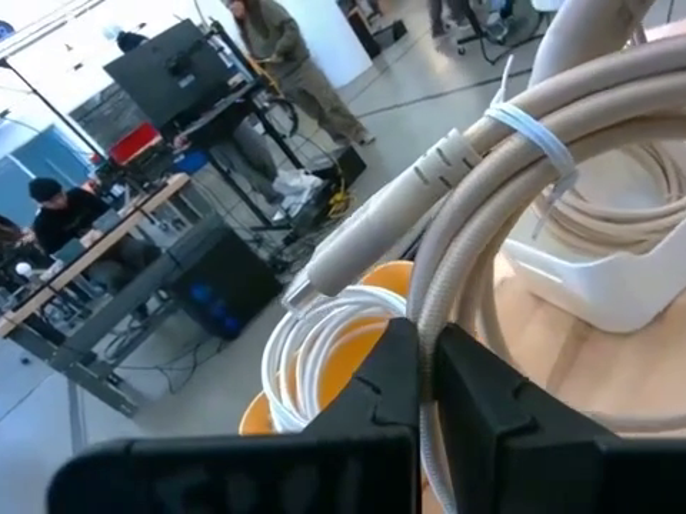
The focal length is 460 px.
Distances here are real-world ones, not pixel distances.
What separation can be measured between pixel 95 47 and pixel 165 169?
1677 mm

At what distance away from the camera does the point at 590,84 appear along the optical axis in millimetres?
88

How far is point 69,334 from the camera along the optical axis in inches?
111.75

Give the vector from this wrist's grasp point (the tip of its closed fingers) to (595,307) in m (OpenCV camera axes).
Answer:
(0.165, 0.017, 0.216)

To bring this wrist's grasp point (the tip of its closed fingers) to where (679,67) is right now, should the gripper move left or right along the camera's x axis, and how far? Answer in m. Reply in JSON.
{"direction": "right", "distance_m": 0.044}

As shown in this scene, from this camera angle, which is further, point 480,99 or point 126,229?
point 480,99

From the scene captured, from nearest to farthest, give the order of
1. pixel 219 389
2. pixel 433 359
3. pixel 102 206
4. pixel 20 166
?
pixel 433 359 → pixel 219 389 → pixel 102 206 → pixel 20 166

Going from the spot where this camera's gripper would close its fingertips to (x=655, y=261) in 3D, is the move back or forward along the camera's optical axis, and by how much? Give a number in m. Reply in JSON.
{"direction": "forward", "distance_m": 0.192}

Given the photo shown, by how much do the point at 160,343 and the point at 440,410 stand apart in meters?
3.402

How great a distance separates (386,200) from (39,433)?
3.956 meters

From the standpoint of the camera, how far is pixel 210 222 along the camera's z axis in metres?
2.750

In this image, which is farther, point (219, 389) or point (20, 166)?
point (20, 166)

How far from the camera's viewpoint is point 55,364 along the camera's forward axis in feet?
8.613

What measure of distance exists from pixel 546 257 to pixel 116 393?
9.604ft

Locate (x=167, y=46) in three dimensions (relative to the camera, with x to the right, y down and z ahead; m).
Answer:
(-0.997, -1.213, 2.773)

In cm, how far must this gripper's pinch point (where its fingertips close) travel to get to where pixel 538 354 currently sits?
28.9

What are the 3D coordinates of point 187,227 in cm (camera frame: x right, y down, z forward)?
(-93.4, -17.8, 292.8)

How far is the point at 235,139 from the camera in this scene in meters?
3.102

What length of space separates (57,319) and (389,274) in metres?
3.017

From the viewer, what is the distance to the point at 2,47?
369.5 centimetres

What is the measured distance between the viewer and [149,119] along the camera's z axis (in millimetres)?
2770

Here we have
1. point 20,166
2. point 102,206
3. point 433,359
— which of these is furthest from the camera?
point 20,166

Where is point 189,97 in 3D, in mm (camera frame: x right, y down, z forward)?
(-902, -947, 2853)

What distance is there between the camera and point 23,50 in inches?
144.96

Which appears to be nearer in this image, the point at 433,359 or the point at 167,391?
the point at 433,359

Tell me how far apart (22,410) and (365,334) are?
14.280 ft

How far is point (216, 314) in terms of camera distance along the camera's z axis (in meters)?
2.651
